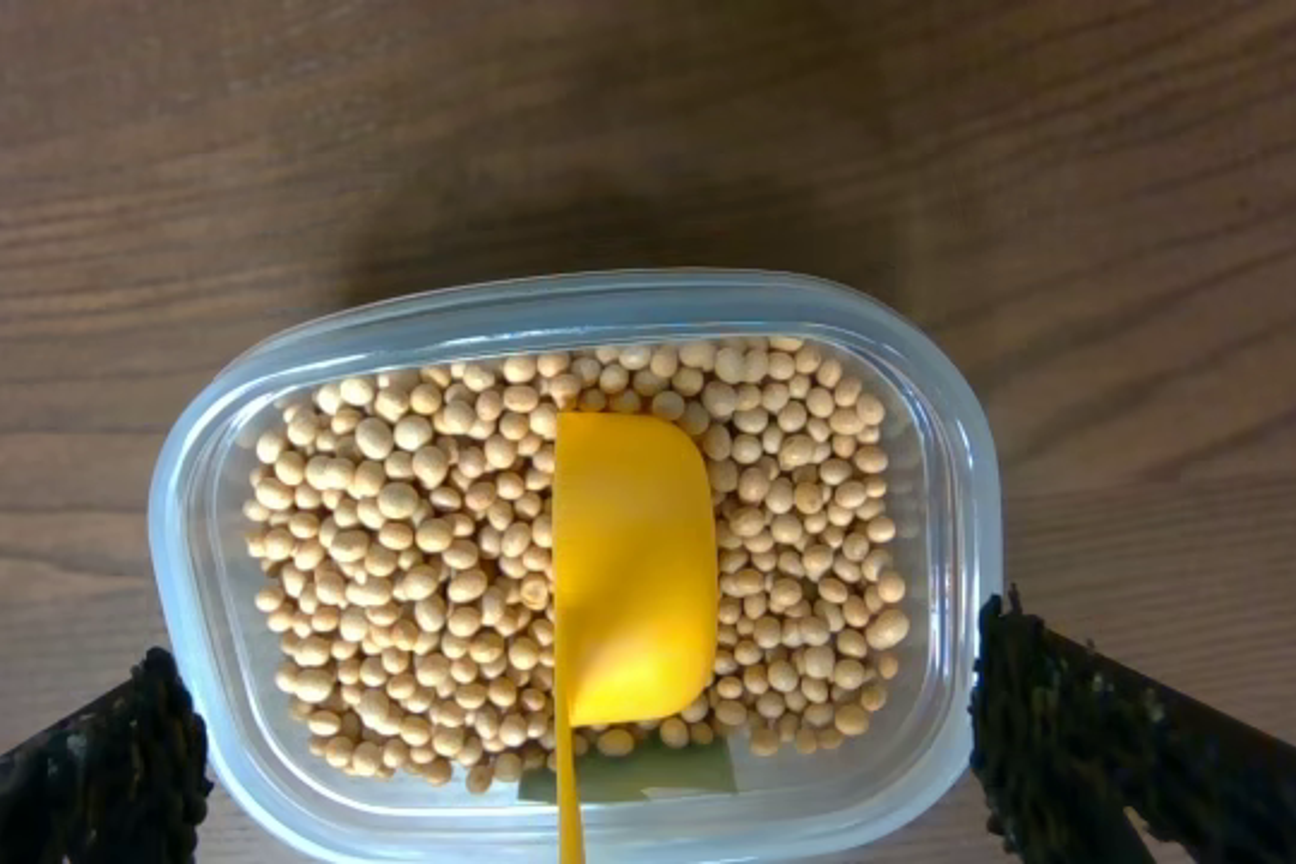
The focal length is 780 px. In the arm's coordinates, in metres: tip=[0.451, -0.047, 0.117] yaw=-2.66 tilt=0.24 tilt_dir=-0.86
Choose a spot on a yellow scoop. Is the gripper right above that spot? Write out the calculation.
Yellow scoop: pixel (637, 565)
Going straight down, the gripper lands at: (576, 560)
Gap right in the picture ≈ 0.012 m
Gap up in the picture ≈ -0.002 m
Picture right, in the arm's axes = (cos(yaw), sin(yaw)) = (cos(-2.66), sin(-2.66)) = (-0.886, -0.463)
Picture up, in the arm's axes = (-sin(yaw), cos(yaw)) = (0.463, -0.886)
Move = gap right · picture right + gap up · picture up = 0.012 · (-0.886, -0.463) + (-0.002) · (0.463, -0.886) = (-0.012, -0.004) m
New position = tip + move = (0.451, -0.047) + (-0.012, -0.004) = (0.439, -0.051) m
Length of the move = √((-0.012)² + (-0.004)²) = 0.013 m
Lined up (within 0.02 m)? 0.013 < 0.02, so yes
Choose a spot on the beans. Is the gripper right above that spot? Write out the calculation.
Beans: pixel (402, 577)
Going straight down, the gripper lands at: (576, 560)
Gap right in the picture ≈ -0.036 m
Gap up in the picture ≈ -0.009 m
Picture right, in the arm's axes = (cos(yaw), sin(yaw)) = (cos(-2.66), sin(-2.66)) = (-0.886, -0.463)
Picture up, in the arm's axes = (-sin(yaw), cos(yaw)) = (0.463, -0.886)
Move = gap right · picture right + gap up · picture up = -0.036 · (-0.886, -0.463) + (-0.009) · (0.463, -0.886) = (0.028, 0.025) m
New position = tip + move = (0.451, -0.047) + (0.028, 0.025) = (0.479, -0.022) m
Length of the move = √(0.028² + 0.025²) = 0.038 m
Lined up (within 0.02 m)? 0.038 ≥ 0.02, so no
